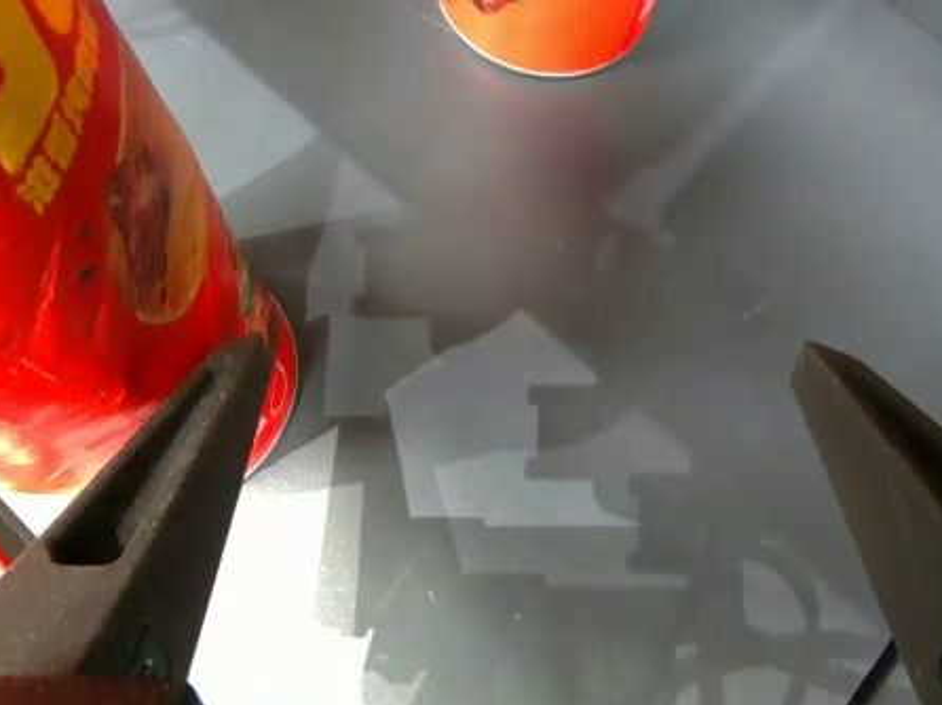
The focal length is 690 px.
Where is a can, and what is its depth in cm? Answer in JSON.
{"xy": [548, 39], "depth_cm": 19.3}
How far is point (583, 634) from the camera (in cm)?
16.5
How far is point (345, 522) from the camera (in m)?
0.169
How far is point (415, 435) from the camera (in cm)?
17.4
